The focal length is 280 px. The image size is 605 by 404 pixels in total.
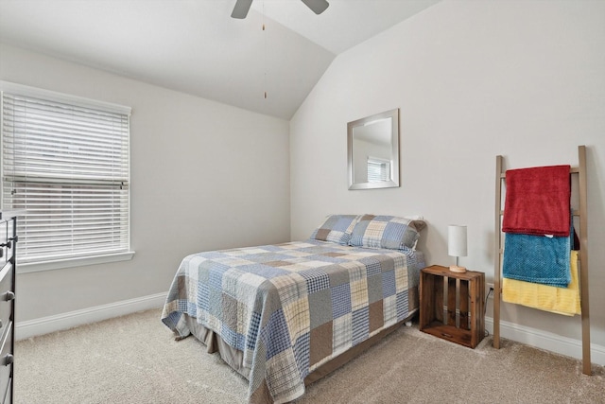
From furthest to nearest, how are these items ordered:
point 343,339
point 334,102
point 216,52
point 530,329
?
point 334,102
point 216,52
point 530,329
point 343,339

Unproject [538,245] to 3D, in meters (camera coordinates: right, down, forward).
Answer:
(1.66, 0.31, 2.00)

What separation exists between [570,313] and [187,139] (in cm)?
371

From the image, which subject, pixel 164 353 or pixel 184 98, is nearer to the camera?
pixel 164 353

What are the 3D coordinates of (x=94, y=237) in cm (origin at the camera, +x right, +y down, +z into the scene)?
(-200, 34, 272)

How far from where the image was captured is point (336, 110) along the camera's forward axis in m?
3.67

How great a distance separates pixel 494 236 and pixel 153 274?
332cm

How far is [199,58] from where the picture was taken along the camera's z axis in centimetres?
298

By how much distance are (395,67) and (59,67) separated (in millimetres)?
3200

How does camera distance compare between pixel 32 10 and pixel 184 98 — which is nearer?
pixel 32 10

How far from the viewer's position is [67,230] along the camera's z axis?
2.58 m

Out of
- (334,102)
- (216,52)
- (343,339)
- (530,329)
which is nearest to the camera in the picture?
(343,339)

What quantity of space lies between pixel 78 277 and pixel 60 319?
0.36 metres

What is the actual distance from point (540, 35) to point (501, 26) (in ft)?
0.99

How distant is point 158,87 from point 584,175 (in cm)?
381

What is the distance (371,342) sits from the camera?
2.11 m

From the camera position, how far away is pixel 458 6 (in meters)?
2.55

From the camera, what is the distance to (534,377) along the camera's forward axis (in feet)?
5.84

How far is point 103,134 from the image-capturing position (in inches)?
109

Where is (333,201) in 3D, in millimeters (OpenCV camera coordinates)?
(402, -12, 3713)

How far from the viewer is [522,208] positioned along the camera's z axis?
209 cm

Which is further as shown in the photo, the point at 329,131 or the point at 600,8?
the point at 329,131

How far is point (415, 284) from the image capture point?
8.23 feet
